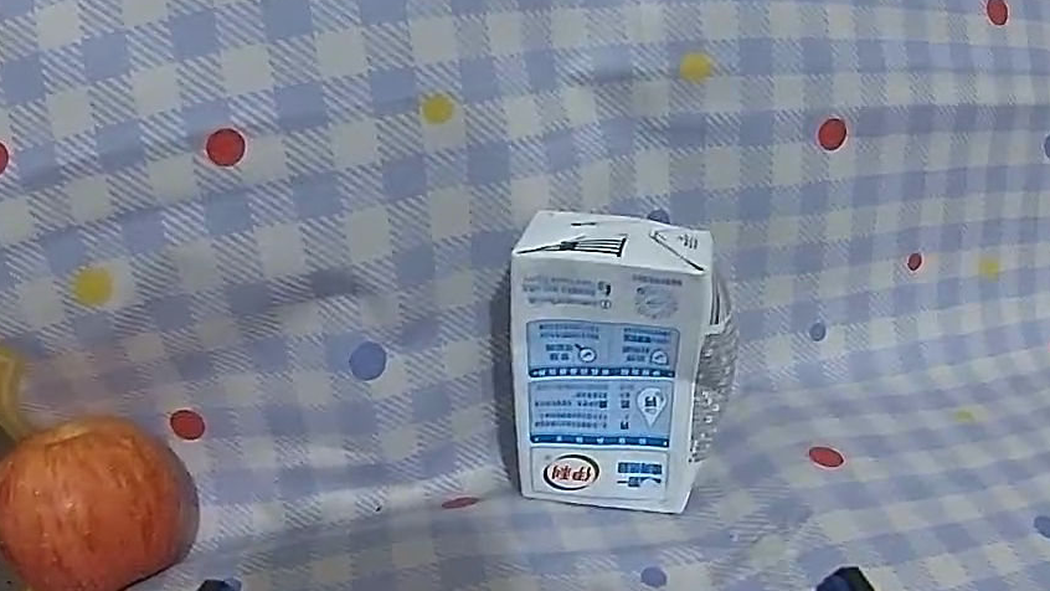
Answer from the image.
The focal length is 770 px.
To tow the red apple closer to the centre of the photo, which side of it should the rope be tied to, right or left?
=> Right.
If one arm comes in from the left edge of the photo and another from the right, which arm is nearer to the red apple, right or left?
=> Left.
